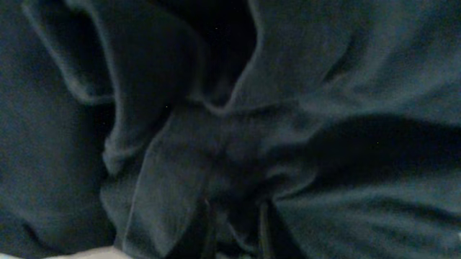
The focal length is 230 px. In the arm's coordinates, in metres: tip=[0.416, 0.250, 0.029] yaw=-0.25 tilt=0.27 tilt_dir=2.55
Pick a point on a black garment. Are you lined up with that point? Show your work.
Black garment: pixel (282, 155)
Spot straight below the gripper: (244, 174)
Gap right in the image ≈ 0.018 m
Gap up in the image ≈ 0.013 m
Image right, in the arm's axes = (cos(yaw), sin(yaw)) = (cos(-0.25), sin(-0.25)) = (0.969, -0.247)
Image up, in the arm's axes = (-sin(yaw), cos(yaw)) = (0.247, 0.969)
Move = gap right * image right + gap up * image up = 0.018 * (0.969, -0.247) + 0.013 * (0.247, 0.969) = (0.021, 0.008) m
Goal = tip + move = (0.416, 0.250) + (0.021, 0.008) = (0.437, 0.258) m
Distance to move = sqrt(0.021^2 + 0.008^2) = 0.022 m
Lined up (within 0.02 m)? 0.022 >= 0.02, so no
